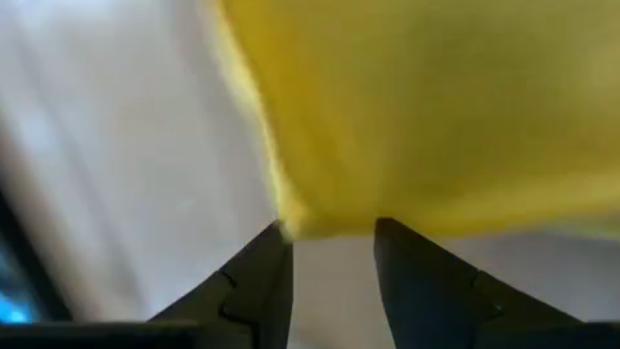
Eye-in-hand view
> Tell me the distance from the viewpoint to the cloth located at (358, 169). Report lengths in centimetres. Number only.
12.2
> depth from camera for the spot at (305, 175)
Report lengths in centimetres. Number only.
12.9
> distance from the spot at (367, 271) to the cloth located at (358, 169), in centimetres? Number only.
4.0
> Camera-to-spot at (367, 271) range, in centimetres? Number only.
14.3
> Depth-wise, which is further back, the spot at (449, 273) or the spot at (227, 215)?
spot at (227, 215)
